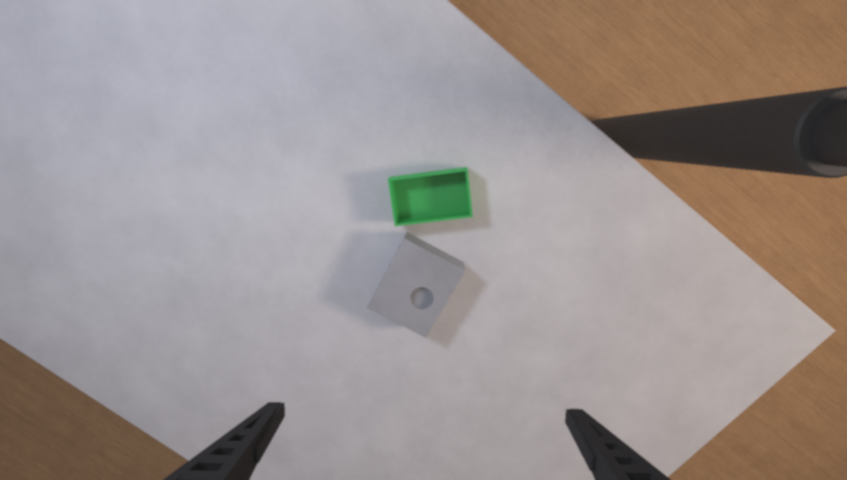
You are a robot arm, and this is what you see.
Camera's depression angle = 76 degrees
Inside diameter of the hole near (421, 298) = 2.6 cm
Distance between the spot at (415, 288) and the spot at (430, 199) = 10.1 cm
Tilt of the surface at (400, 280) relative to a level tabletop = 0 degrees
